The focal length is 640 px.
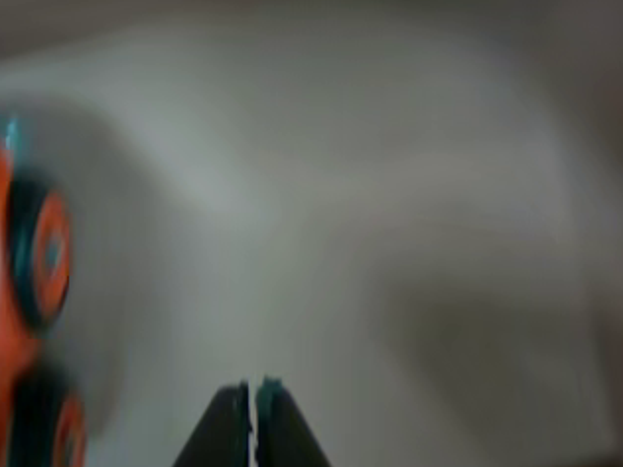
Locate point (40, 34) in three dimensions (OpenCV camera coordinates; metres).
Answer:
(-0.057, -0.042, 0.127)

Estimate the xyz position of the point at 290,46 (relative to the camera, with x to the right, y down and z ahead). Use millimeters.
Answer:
(-5, -42, 143)

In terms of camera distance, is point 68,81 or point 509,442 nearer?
point 68,81

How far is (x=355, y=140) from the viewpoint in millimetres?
148

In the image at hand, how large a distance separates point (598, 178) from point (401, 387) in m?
0.07

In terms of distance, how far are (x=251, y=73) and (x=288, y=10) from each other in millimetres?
16

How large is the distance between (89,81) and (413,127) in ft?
0.24

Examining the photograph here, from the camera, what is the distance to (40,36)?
5.04 inches

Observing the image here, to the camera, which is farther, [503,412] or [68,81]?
[503,412]

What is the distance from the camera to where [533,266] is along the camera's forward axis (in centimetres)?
15.8

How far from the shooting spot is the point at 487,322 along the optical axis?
16.0 cm

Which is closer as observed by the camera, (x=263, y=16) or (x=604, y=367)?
(x=263, y=16)

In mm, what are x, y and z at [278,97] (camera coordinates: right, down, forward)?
(-8, -31, 144)

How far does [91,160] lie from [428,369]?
0.309 ft

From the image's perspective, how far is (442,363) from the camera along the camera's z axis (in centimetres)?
16.0

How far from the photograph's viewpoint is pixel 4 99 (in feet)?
0.45

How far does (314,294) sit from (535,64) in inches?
2.92

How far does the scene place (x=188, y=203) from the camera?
0.15m

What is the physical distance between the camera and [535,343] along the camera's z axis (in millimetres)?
162

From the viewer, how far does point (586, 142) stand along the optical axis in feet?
0.50
